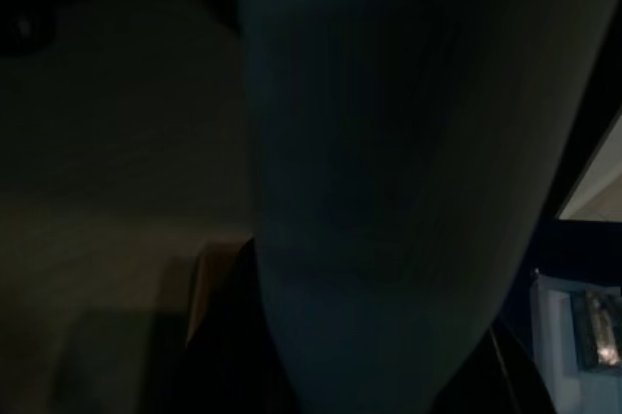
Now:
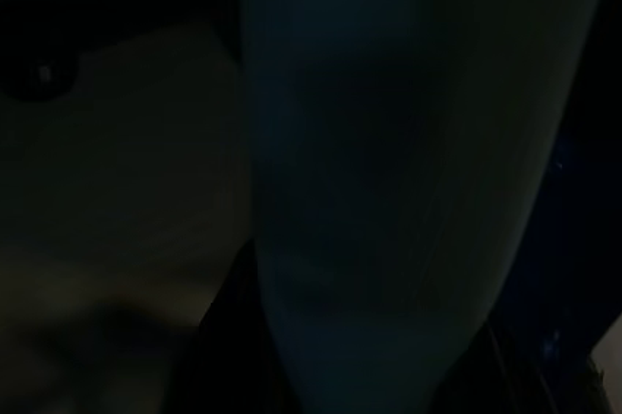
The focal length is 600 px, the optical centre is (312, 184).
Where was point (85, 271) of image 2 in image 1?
[68, 215]
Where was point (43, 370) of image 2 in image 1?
[31, 306]
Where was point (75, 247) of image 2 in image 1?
[57, 193]
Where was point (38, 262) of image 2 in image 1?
[23, 207]
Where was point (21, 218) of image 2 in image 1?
[5, 167]
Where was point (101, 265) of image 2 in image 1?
[83, 210]
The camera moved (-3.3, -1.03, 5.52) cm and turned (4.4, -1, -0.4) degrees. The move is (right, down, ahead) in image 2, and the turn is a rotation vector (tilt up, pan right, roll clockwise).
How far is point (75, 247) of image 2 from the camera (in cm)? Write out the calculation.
Match in image 1: (57, 193)
Lens distortion: small
Without the rotation = (57, 193) rotated by (-4.4, 1, 0.4) degrees = (68, 237)
Parallax in y = 237 - 247 = -10 px
Pixels from centre = 237 - 184 = 53 px
Depth = (focal length × move down - pixels from centre × move ahead) / parallax = (600 × (-1.03) - 53 × 5.52) / (-10) = (-618 - 292.56) / (-10) = -910.56 / (-10) = 91.1 cm
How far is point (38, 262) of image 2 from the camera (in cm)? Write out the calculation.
Match in image 1: (23, 207)
Lens distortion: small
Without the rotation = (23, 207) rotated by (-4.4, 1, 0.4) degrees = (34, 251)
Parallax in y = 251 - 262 = -11 px
Pixels from centre = 251 - 184 = 67 px
Depth = (focal length × move down - pixels from centre × move ahead) / parallax = (600 × (-1.03) - 67 × 5.52) / (-11) = (-618 - 369.84) / (-11) = -987.84 / (-11) = 89.8 cm
